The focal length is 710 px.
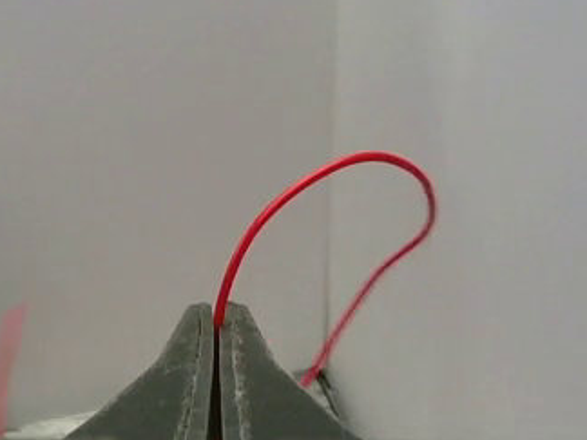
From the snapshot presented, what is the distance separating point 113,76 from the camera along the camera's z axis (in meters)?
0.665

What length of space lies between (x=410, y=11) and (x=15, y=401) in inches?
23.61

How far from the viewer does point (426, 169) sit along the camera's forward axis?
567mm

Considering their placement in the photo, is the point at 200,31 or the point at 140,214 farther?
the point at 140,214

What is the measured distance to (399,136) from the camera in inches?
23.84

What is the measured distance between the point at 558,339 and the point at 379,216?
261mm

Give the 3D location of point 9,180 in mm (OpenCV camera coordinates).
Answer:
(-280, -40, 680)

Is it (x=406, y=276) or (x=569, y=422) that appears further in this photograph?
(x=406, y=276)

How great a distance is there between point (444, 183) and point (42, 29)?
37.8 centimetres

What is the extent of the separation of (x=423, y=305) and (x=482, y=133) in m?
0.178

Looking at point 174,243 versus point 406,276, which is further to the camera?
point 174,243

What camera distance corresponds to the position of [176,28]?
66.2 cm

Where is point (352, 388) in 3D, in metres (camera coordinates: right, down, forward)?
(0.065, 0.190, 0.811)

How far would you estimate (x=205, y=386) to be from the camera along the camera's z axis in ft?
0.322

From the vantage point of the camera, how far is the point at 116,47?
654mm

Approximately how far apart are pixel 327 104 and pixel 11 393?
1.578ft

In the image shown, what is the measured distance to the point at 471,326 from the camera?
53.4 cm

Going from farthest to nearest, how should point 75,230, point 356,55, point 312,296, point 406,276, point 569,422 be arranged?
point 312,296, point 75,230, point 356,55, point 406,276, point 569,422

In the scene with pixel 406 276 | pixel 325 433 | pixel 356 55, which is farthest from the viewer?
pixel 356 55

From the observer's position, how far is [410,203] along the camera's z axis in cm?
60.4

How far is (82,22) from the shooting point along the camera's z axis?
635mm

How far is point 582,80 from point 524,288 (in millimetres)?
139

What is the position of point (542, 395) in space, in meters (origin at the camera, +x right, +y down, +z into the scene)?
(0.154, 0.110, 0.457)
